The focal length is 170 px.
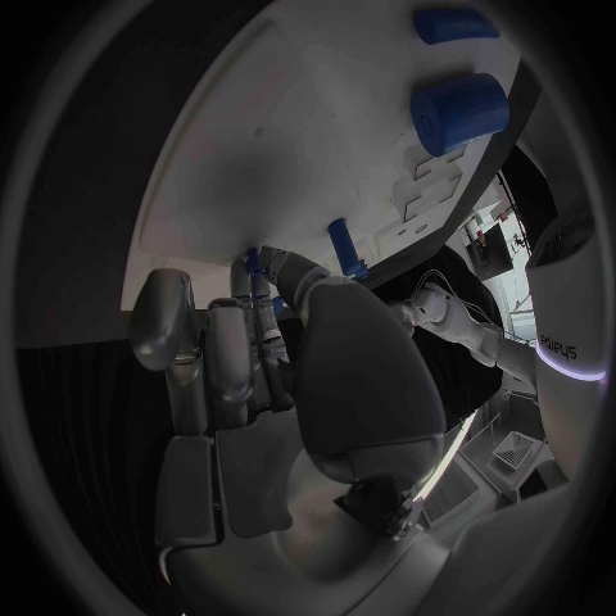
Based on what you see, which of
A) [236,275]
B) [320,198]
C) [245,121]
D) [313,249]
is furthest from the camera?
[313,249]

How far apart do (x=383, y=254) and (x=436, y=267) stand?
4.223ft

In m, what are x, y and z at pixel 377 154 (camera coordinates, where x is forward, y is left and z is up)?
(0.096, -0.052, 0.085)

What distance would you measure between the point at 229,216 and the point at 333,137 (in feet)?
0.21

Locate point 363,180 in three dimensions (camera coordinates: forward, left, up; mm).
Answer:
(118, -48, 80)

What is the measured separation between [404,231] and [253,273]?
22.1 centimetres

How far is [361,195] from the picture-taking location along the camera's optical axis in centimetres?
13.5

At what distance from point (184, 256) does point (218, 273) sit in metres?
0.06

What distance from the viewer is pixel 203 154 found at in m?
0.05

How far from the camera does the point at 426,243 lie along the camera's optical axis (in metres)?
0.38

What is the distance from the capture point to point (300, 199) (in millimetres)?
100

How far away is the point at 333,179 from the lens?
94mm

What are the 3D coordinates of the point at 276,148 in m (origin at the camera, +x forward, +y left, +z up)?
(0.065, 0.012, 0.057)

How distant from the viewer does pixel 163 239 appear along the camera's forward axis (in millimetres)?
75

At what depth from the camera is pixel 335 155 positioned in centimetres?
7.9

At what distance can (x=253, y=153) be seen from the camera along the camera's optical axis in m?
0.06

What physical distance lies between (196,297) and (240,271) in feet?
0.30

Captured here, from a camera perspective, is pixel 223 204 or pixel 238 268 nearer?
pixel 223 204

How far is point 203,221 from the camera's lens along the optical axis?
0.08 m

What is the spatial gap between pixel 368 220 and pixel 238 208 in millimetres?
147

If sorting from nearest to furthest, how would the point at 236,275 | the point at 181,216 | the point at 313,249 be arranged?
the point at 181,216 → the point at 236,275 → the point at 313,249

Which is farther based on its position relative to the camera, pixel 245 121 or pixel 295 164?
pixel 295 164

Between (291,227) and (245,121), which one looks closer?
(245,121)
